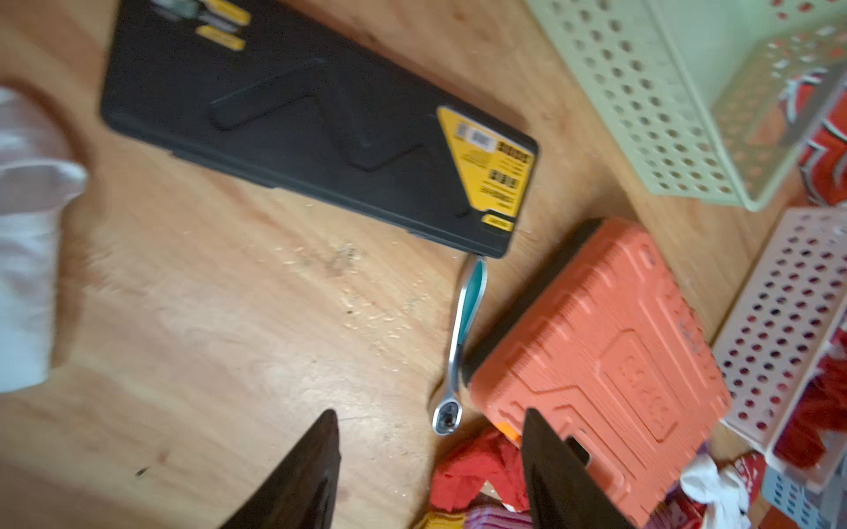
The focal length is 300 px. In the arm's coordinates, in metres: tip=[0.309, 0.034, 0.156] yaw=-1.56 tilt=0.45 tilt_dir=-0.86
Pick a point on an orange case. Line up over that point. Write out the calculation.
Orange case: at (604, 357)
Going straight down, the gripper lands at: (365, 294)
Gap right in the image ≈ 0.180 m
Gap up in the image ≈ -0.054 m
Image right, in the arm's axes = (cos(yaw), sin(yaw)) = (cos(-1.56), sin(-1.56)) = (0.011, -1.000)
Image up, in the arm's axes = (-sin(yaw), cos(yaw)) = (1.000, 0.011)
Move = gap right * image right + gap up * image up = 0.180 * (0.011, -1.000) + (-0.054) * (1.000, 0.011) = (-0.052, -0.181) m
New position = tip + move = (0.309, 0.034) + (-0.052, -0.181) = (0.257, -0.147) m
Distance to move = sqrt((-0.052)^2 + (-0.181)^2) = 0.188 m
Lined up already (within 0.02 m)? 0.188 >= 0.02, so no
